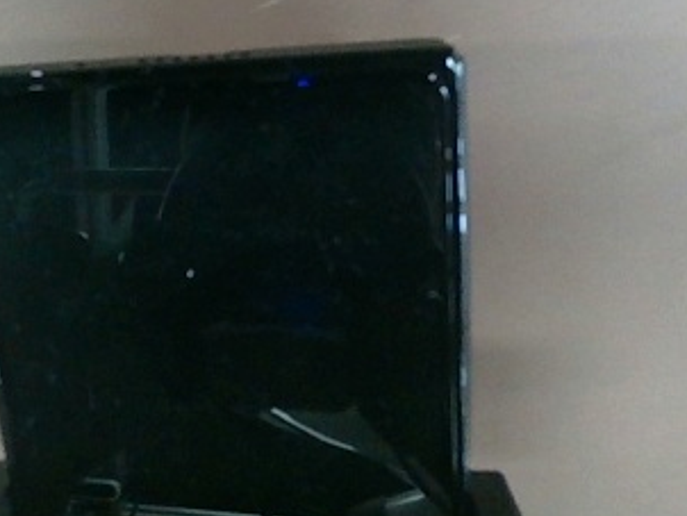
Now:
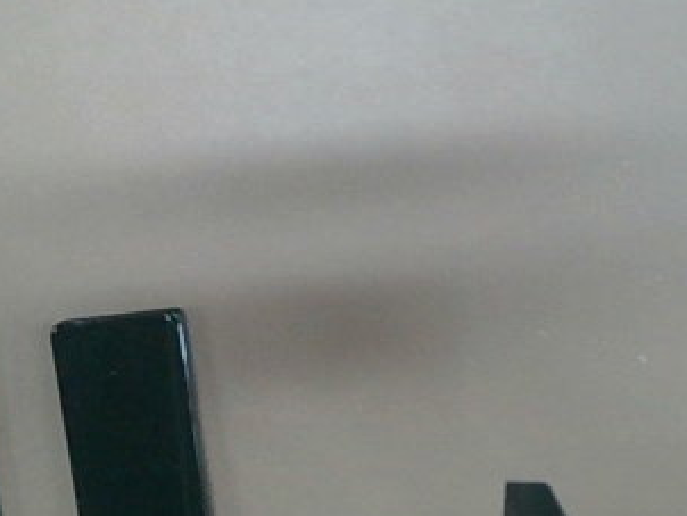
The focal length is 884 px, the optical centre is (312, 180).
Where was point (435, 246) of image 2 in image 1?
[559, 122]
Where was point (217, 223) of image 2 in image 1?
out of view
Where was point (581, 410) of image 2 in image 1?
out of view
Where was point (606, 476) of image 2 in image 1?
out of view
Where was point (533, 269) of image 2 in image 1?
out of view
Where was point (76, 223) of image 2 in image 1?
out of view
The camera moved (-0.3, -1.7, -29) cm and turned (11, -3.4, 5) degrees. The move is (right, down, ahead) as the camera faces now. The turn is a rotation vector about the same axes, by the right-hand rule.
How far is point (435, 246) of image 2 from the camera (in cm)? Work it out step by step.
Same point in image 1: (559, 122)
Lens distortion: small
Without the rotation = (559, 122) rotated by (-11, 3.4, -5) degrees = (619, 268)
Disparity in x = 619 − 435 = 184 px
Pixels from centre = 619 − 312 = 307 px
Depth = (focal length × move right − pixels from centre × move ahead) / disparity = (884 × (-0.3) − 307 × (-29)) / 184 = (-265.2 − (-8903)) / 184 = 8637.8 / 184 = 46.9 cm
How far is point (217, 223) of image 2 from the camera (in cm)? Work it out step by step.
Same point in image 1: out of view, so can't triangulate
Depth ≈ 46.9 cm
